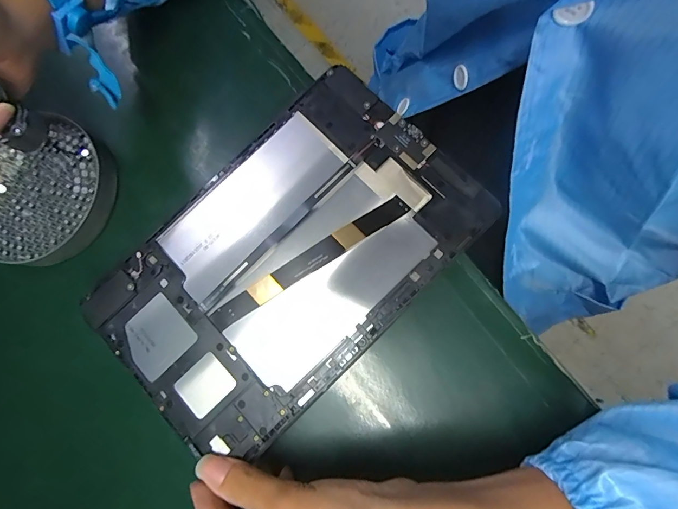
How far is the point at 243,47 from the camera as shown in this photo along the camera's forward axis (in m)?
0.31

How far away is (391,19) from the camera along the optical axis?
1.27 metres

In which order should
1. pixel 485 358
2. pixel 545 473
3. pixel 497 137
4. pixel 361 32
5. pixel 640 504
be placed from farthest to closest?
pixel 361 32 > pixel 497 137 > pixel 485 358 > pixel 545 473 > pixel 640 504

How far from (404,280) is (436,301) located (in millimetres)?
39

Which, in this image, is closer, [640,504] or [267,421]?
[640,504]

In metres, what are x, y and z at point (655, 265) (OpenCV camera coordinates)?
(0.288, 0.010, 0.353)

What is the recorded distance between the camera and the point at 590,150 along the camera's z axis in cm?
27.2

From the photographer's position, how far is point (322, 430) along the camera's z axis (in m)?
0.25

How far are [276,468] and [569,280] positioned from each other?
1.135 ft

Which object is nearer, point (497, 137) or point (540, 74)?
point (540, 74)

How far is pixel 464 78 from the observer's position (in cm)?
32.9

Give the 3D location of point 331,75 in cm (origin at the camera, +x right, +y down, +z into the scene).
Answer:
(-0.5, -12.3, 26.2)

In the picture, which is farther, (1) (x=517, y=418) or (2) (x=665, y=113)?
(1) (x=517, y=418)

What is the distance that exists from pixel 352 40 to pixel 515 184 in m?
1.13

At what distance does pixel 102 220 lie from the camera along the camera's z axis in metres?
0.28

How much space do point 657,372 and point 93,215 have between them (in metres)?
1.31

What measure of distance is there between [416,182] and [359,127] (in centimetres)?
5.3

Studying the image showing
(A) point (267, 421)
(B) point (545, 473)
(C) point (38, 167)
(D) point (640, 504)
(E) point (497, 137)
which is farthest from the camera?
(E) point (497, 137)

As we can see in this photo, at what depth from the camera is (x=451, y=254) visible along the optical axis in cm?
23.8

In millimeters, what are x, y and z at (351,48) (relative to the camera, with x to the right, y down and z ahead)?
(40, -670, 1244)

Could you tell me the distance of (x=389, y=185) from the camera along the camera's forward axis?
251mm

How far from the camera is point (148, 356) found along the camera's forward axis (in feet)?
0.79

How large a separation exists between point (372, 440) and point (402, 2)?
1.39 metres
